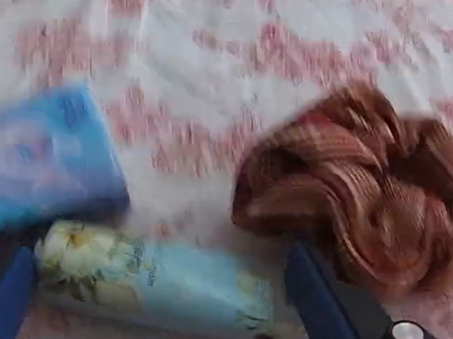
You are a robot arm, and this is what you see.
Hey, how wide's the small flowered tissue pack near [159, 281]? Use cm.
=> Around 2.5 centimetres
How much distance separates the camera from the small flowered tissue pack near [159, 281]? Use cm.
=> Around 11.5 centimetres
What depth would a depth sensor at the camera report for the blue tissue pack near [18, 176]? Use cm.
=> Around 13.6 centimetres
What distance separates the crumpled brown cloth near [366, 190] from the camera? Use cm.
=> Around 11.9 centimetres
